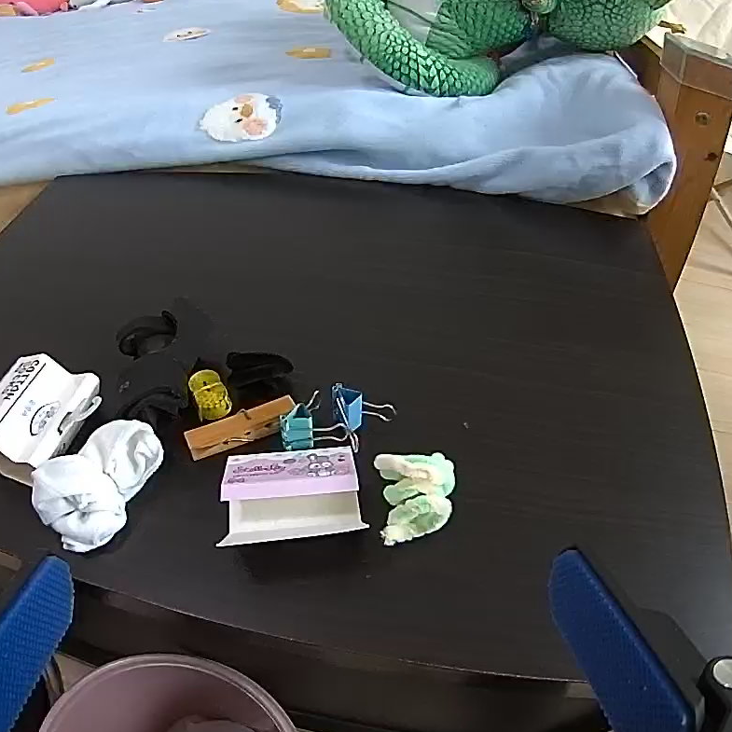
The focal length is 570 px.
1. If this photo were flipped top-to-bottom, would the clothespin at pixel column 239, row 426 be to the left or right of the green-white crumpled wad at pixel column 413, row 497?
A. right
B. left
B. left
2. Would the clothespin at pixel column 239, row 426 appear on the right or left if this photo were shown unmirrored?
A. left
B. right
A. left
